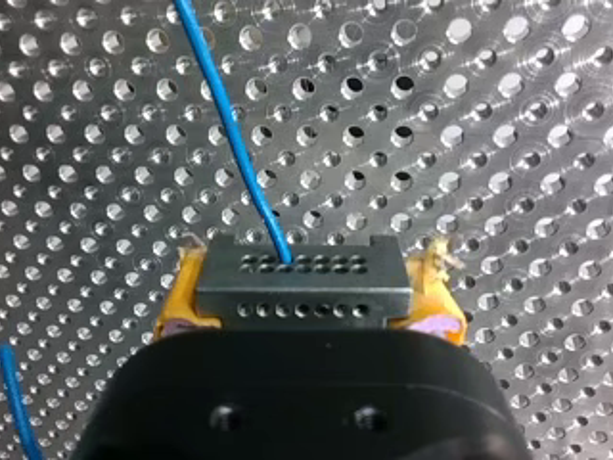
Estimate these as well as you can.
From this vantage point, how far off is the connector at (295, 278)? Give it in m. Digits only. 0.116
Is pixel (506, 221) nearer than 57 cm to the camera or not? Yes.
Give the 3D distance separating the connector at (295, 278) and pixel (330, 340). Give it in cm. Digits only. 3.7
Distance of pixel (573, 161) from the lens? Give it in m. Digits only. 0.230
